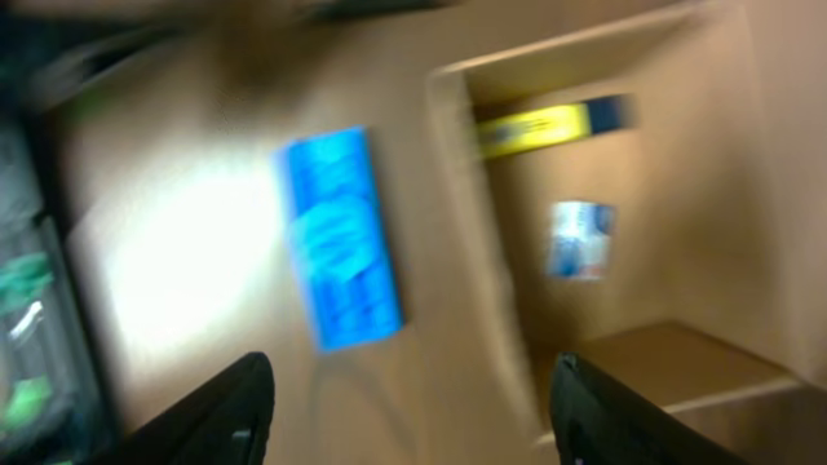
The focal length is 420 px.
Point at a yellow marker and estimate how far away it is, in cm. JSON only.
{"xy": [526, 131], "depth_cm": 28.5}
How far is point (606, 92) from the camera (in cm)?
28.9
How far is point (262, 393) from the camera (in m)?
0.089
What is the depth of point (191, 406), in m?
0.067
